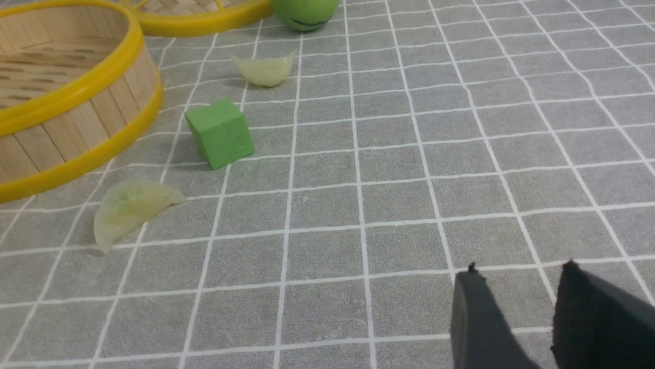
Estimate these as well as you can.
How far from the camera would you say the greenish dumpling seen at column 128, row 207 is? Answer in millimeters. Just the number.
308
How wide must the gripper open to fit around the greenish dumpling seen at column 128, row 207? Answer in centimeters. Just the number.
3.1
